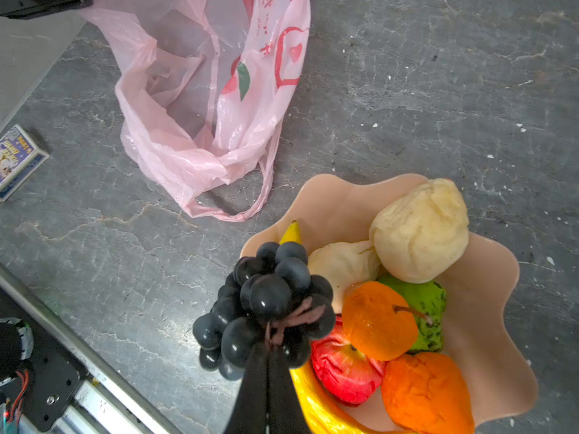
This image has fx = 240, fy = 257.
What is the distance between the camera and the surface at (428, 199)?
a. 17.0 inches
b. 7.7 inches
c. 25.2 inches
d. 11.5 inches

b.

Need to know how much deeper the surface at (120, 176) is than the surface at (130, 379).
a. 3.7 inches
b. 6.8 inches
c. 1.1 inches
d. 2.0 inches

d.

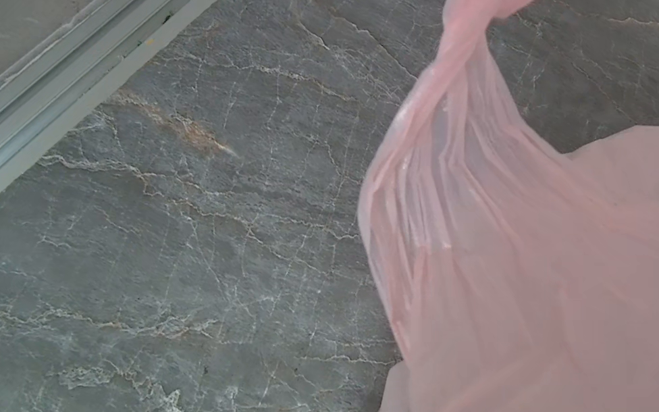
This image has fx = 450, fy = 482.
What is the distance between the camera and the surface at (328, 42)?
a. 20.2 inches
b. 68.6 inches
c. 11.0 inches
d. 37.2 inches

c.

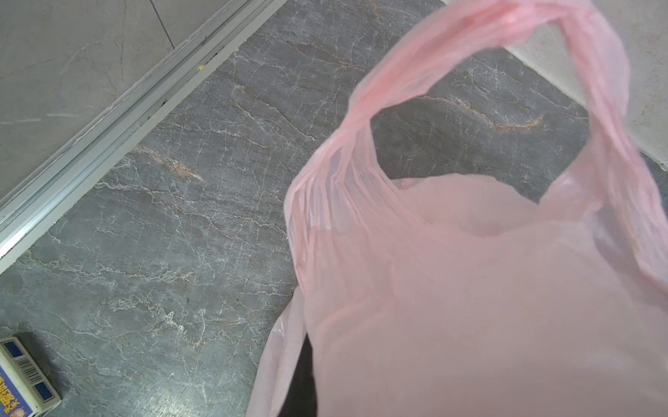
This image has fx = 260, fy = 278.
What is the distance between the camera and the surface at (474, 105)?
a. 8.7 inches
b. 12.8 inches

b.

